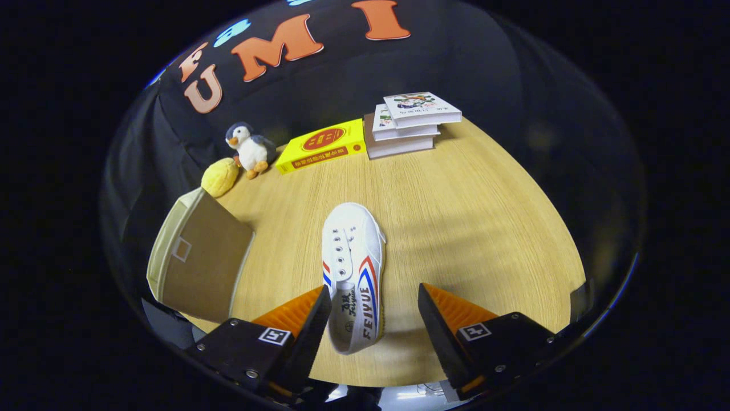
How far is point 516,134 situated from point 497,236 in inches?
29.90

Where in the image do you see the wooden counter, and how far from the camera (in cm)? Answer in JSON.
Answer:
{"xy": [468, 205], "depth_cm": 27.6}

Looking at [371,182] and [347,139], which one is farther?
[347,139]

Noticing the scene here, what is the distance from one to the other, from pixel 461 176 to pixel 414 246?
18.8cm

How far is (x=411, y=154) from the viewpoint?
0.408 m

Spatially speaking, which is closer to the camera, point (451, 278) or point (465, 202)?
point (451, 278)

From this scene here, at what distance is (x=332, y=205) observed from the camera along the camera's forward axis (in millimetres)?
351

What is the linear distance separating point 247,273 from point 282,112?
70.6cm

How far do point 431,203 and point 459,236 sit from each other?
0.082m

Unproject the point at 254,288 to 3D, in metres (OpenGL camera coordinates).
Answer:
(-0.206, -0.153, -0.259)

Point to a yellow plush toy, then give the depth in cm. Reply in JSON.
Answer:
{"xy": [220, 176], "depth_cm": 48.9}

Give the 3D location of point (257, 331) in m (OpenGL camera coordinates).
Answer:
(-0.056, -0.067, -0.060)

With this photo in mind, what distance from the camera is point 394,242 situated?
0.870ft

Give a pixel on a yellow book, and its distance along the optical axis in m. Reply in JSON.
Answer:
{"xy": [322, 145], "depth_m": 0.465}

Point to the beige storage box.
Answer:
(197, 260)

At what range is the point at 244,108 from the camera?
556 mm

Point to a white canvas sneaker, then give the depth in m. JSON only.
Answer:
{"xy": [353, 268], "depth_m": 0.198}

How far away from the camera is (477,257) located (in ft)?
0.709

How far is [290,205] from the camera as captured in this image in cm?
38.6

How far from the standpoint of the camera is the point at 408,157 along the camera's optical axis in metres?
0.403

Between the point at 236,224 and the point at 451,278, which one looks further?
the point at 236,224

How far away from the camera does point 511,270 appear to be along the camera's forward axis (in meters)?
0.186

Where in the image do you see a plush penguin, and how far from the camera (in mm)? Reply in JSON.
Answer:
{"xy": [250, 148], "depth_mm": 481}
